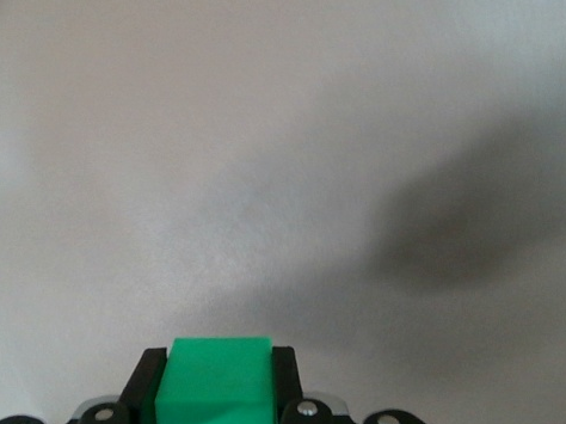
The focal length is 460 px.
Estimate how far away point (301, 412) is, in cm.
11.4
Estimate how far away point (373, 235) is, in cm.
22.1
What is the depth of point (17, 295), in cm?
37.0
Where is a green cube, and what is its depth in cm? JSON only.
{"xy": [213, 409], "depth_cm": 12.6}
